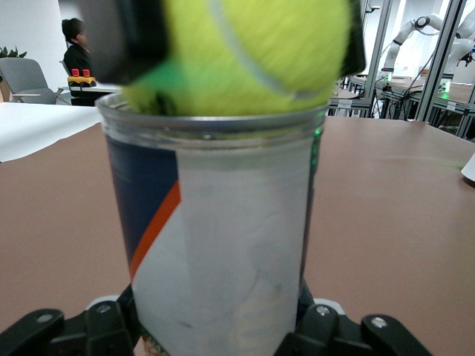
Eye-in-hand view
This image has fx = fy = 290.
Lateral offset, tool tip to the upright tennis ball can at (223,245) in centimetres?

Right 0.6 centimetres.

